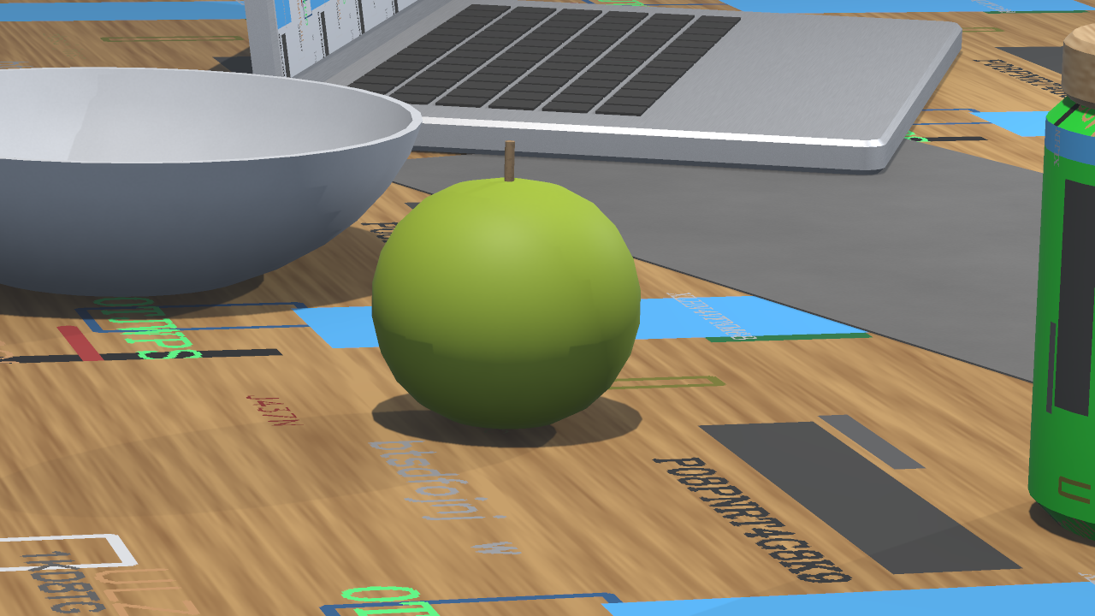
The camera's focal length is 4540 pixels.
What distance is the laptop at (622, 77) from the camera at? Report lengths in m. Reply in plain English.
From the lens, the laptop at (622, 77) is about 1.67m away.
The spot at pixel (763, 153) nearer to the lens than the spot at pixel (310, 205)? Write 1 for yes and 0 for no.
0
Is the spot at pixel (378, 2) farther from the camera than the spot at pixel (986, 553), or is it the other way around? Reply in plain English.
Checking the spot at pixel (378, 2) against the spot at pixel (986, 553), the farther from the camera turns out to be the spot at pixel (378, 2).
